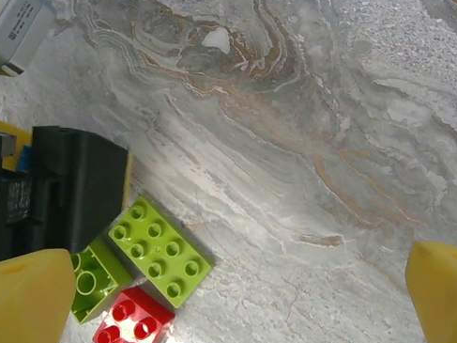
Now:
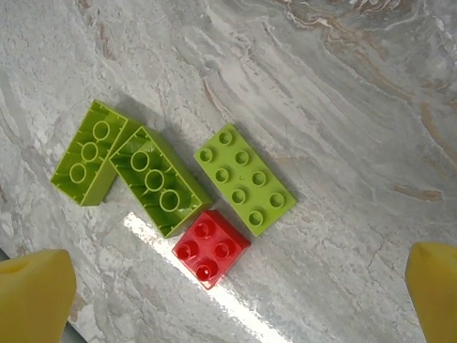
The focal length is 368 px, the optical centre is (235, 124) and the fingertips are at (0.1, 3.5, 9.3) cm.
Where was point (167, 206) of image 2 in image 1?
[84, 288]
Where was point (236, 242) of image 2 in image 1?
[157, 319]
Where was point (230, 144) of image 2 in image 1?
[142, 218]
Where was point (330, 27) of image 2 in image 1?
[226, 93]
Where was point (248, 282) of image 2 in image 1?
out of view
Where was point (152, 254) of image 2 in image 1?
out of view
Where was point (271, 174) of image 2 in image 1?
[185, 242]
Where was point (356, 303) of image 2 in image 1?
out of view
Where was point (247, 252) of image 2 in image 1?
[172, 325]
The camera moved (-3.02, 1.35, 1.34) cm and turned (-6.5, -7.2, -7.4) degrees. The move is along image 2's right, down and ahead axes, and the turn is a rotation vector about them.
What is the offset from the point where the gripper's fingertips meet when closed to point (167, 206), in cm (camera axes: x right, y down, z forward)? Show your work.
Same point in image 1: (84, 288)
Lens distortion: small
Corrected for the turn = (84, 288) rotated by (6.5, 7.2, 7.4) degrees = (125, 218)
Disparity in x = 125 - 167 = -42 px
Pixels from centre = 125 - 235 = -110 px
Depth = (focal length * move right - pixels from centre * move ahead) / disparity = (368 * (-3.02) - (-110) * 1.34) / (-42) = (-1111.36 - (-147.4)) / (-42) = -963.96 / (-42) = 23.0 cm
Right of the camera = (x - centre x) * depth / focal length = (167 - 235) * 23.0 / 368 = -4.2 cm
Down from the camera = (y - centre y) * depth / focal length = (206 - 124) * 23.0 / 368 = 5.1 cm
From the fingertips = (right, down, depth) - fingertips = (-4.2, 5.1, 23.0) - (0.1, 3.5, 9.3) = (-4.3, 1.6, 13.7) cm
Would the fingertips close on that exact spot? no
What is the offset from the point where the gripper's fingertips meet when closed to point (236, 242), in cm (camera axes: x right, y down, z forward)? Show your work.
Same point in image 1: (157, 319)
Lens distortion: small
Corrected for the turn = (157, 319) rotated by (6.5, 7.2, 7.4) degrees = (187, 257)
Disparity in x = 187 - 236 = -49 px
Pixels from centre = 187 - 235 = -48 px
Depth = (focal length * move right - pixels from centre * move ahead) / disparity = (368 * (-3.02) - (-48) * 1.34) / (-49) = (-1111.36 - (-64.32)) / (-49) = -1047.04 / (-49) = 21.4 cm
Right of the camera = (x - centre x) * depth / focal length = (236 - 235) * 21.4 / 368 = 0.1 cm
Down from the camera = (y - centre y) * depth / focal length = (242 - 124) * 21.4 / 368 = 6.9 cm
From the fingertips = (right, down, depth) - fingertips = (0.1, 6.9, 21.4) - (0.1, 3.5, 9.3) = (0.0, 3.4, 12.1) cm
Would the fingertips close on that exact spot? no
